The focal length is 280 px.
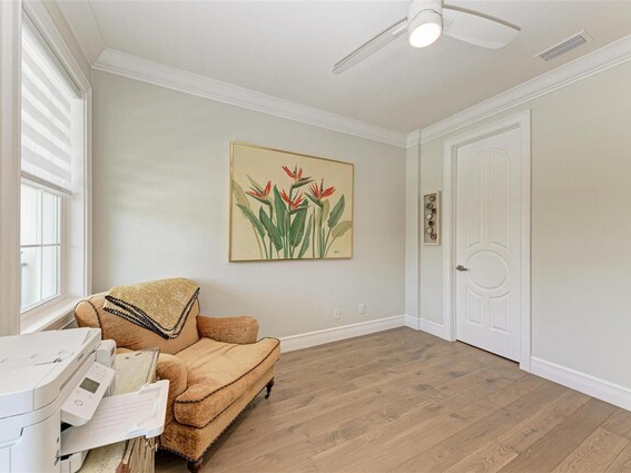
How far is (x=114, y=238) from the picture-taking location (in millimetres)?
2155

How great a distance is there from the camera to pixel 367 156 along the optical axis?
11.1 ft

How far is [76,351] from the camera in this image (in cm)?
79

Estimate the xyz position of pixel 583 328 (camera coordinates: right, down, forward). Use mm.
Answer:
(2068, 712, 2150)

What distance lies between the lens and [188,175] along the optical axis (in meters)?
2.42

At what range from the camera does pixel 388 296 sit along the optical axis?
3554 mm

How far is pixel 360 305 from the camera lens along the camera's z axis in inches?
131

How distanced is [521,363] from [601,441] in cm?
89

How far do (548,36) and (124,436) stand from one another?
9.89ft

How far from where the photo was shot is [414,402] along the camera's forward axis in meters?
2.01

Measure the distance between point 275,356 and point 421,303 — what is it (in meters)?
2.23

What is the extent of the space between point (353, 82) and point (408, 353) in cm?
263

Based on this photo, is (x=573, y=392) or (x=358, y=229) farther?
(x=358, y=229)

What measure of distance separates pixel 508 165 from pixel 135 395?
325 centimetres

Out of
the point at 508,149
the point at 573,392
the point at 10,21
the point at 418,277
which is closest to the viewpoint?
the point at 10,21

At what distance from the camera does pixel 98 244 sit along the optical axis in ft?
6.89

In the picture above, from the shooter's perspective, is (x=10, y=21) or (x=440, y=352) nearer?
(x=10, y=21)

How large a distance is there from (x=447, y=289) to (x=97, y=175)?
3.48 m

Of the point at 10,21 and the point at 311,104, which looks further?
the point at 311,104

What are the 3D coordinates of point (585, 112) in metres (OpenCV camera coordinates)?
(2.09, -0.95, 2.16)

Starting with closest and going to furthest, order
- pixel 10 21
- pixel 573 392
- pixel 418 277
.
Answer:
pixel 10 21 < pixel 573 392 < pixel 418 277

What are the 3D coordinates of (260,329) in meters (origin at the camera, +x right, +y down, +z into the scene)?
(-0.53, 0.91, 2.72)

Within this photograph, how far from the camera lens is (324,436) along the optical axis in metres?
1.66
